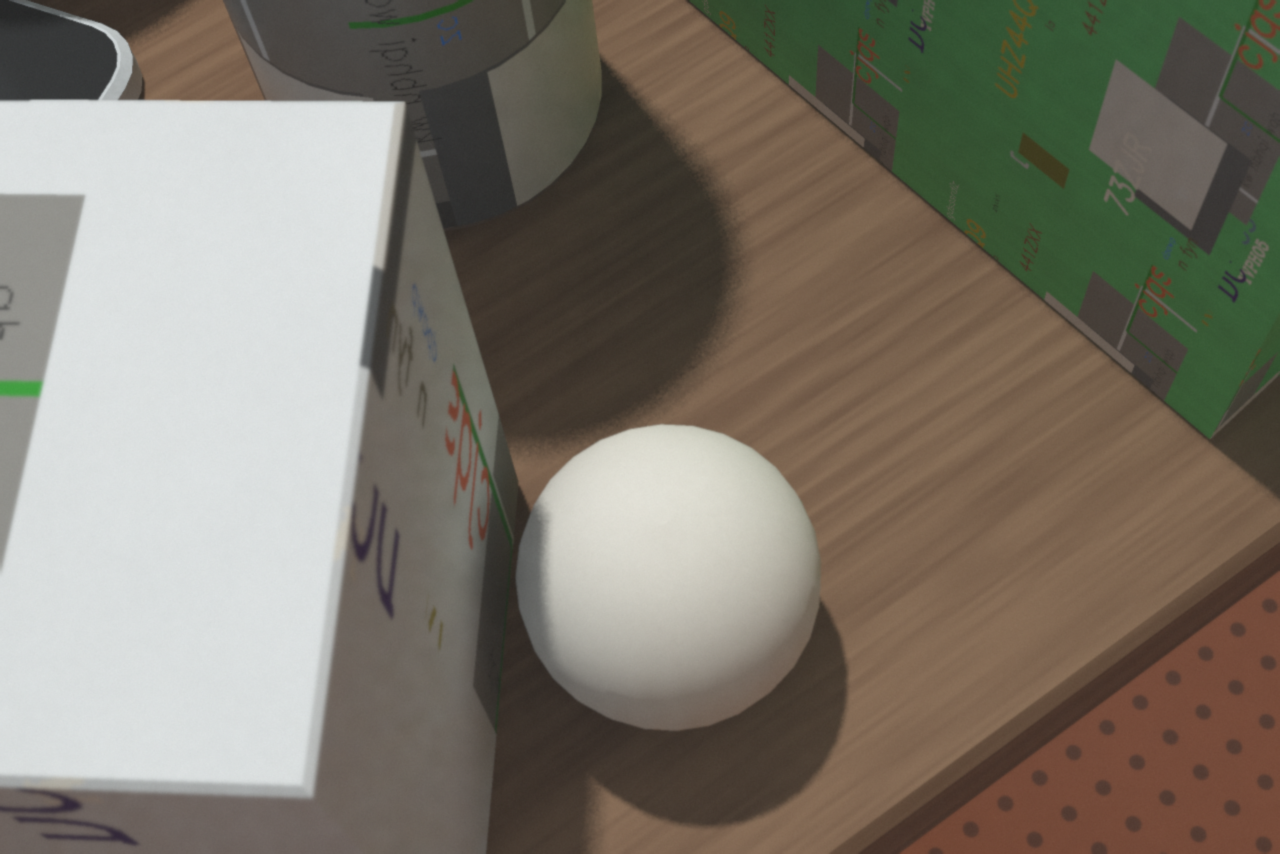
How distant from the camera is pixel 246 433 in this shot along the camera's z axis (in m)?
0.157

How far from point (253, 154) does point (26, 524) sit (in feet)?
0.138

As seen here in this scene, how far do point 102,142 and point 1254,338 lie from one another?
5.72 inches

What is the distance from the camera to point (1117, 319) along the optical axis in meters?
0.251

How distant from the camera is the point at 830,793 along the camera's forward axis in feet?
0.768

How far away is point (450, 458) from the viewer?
201 millimetres

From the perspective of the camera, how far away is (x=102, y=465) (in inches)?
6.15

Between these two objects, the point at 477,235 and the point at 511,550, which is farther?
the point at 477,235

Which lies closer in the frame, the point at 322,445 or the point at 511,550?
the point at 322,445

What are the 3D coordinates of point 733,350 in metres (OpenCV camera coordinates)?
(0.014, -0.012, 0.264)

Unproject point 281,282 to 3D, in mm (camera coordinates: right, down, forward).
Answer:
(-34, -14, 163)

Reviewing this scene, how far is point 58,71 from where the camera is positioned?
0.935 feet

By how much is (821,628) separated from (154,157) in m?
0.117

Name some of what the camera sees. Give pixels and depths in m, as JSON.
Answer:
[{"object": "ball", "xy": [669, 577], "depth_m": 0.208}]

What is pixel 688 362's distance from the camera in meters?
0.264

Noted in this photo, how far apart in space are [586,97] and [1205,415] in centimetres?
10.4

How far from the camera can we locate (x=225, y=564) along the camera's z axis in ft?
0.496

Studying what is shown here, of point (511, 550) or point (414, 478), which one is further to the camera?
point (511, 550)
